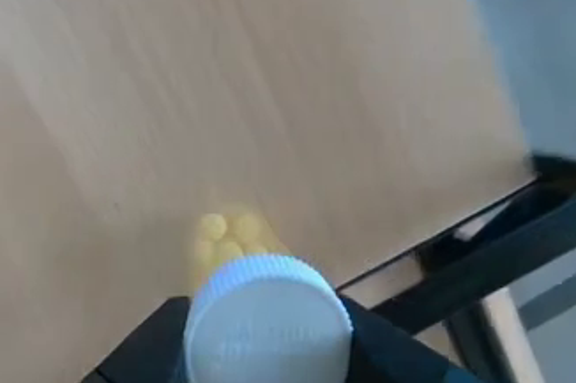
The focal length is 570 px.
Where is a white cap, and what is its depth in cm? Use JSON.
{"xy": [267, 337], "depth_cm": 8.6}
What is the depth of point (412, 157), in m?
0.158
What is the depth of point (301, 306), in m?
0.085
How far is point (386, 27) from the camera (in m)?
0.150
